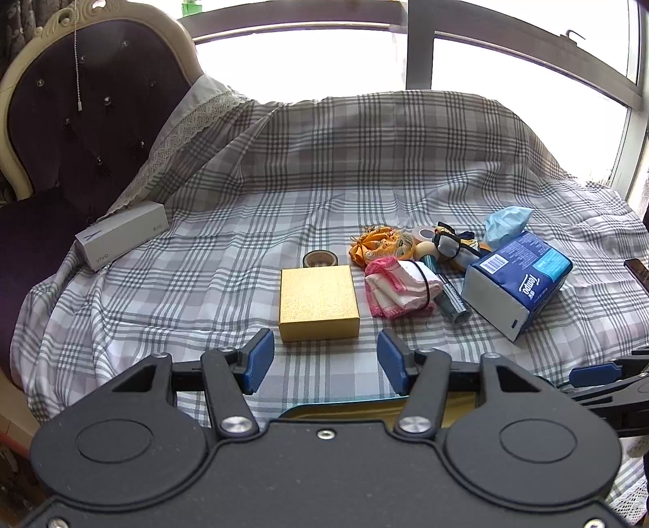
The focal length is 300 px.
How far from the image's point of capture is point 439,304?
367 mm

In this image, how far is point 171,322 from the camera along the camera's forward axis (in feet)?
1.16

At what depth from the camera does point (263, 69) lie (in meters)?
0.66

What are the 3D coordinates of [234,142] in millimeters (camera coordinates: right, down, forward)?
(-187, -247, 560)

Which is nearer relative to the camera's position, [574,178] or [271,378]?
[271,378]

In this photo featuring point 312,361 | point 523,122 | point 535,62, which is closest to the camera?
point 312,361

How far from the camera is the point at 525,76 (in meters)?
0.68

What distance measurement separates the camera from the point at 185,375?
0.298 ft

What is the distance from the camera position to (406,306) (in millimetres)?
323

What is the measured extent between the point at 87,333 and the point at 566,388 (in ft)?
2.15

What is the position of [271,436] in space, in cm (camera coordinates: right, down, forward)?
(-1.2, 3.7, 5.6)

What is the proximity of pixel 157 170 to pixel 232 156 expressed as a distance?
0.16 metres

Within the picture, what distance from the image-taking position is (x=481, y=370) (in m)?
0.08

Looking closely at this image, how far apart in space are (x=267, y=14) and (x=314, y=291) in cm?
66.4

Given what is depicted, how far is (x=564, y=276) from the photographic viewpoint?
0.33 meters

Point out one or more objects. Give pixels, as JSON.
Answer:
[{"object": "dark tufted chair", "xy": [61, 142]}]

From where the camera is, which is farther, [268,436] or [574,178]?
[574,178]

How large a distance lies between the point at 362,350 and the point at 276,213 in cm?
32.7
